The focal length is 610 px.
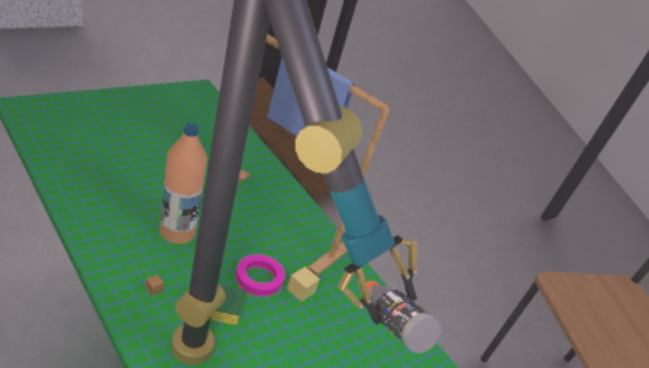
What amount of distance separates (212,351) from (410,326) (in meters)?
0.523

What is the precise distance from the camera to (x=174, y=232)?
1464 mm

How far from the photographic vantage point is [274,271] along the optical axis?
1.474 metres

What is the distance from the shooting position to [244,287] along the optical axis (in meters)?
1.416

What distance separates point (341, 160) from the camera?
0.792m

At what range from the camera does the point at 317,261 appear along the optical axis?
1547 mm

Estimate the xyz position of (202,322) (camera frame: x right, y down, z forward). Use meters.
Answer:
(-0.233, 0.263, 1.136)

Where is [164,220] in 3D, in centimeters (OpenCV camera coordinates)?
(-38.5, 9.0, 145.9)

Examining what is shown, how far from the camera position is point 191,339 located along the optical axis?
119.7 cm

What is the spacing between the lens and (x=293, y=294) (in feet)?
4.757

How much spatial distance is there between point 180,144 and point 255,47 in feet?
1.857

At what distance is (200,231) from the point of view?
1039mm

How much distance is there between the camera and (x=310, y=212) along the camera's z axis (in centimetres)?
171.7

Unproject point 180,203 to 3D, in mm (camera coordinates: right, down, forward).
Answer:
(-334, 47, 1411)
